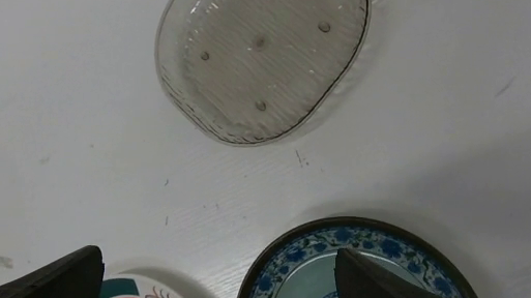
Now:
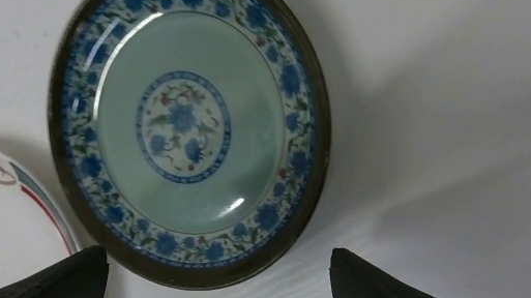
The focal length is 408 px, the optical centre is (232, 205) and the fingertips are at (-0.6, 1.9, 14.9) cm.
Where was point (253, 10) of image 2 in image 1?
[442, 282]
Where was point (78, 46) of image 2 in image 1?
[284, 248]
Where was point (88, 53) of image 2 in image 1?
[288, 253]
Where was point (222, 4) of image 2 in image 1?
[415, 265]
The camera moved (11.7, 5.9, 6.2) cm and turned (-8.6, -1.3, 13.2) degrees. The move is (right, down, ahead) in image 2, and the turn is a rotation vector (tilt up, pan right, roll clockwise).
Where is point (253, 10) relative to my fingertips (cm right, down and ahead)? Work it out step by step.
Same point in image 1: (442, 282)
Lens distortion: small
Without the rotation = (442, 282) rotated by (8.6, 1.3, -13.2) degrees = (457, 170)
Disparity in x = 457 − 253 = 204 px
Pixels from centre = 457 − 232 = 225 px
Depth = (focal length × move right − pixels from centre × move ahead) / disparity = (408 × 11.7 − 225 × 6.2) / 204 = (4773.6 − 1395) / 204 = 3378.6 / 204 = 16.6 cm
Right of the camera = (x − centre x) × depth / focal length = (253 − 232) × 16.6 / 408 = 0.9 cm
Down from the camera = (y − centre y) × depth / focal length = (10 − 205) × 16.6 / 408 = -7.9 cm
Offset = (right, down, depth) − fingertips = (0.9, -7.9, 16.6) − (-0.6, 1.9, 14.9) = (1.5, -9.8, 1.7) cm
Between the fingers? no
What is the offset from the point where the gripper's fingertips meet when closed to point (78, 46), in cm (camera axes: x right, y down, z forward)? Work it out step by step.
Same point in image 1: (284, 248)
Lens distortion: small
Without the rotation = (284, 248) rotated by (8.6, 1.3, -13.2) degrees = (295, 173)
Disparity in x = 295 − 78 = 217 px
Pixels from centre = 295 − 232 = 63 px
Depth = (focal length × move right − pixels from centre × move ahead) / disparity = (408 × 11.7 − 63 × 6.2) / 217 = (4773.6 − 390.6) / 217 = 4383 / 217 = 20.2 cm
Right of the camera = (x − centre x) × depth / focal length = (78 − 232) × 20.2 / 408 = -7.6 cm
Down from the camera = (y − centre y) × depth / focal length = (46 − 205) × 20.2 / 408 = -7.9 cm
Offset = (right, down, depth) − fingertips = (-7.6, -7.9, 20.2) − (-0.6, 1.9, 14.9) = (-7.0, -9.8, 5.3) cm
Between the fingers? no
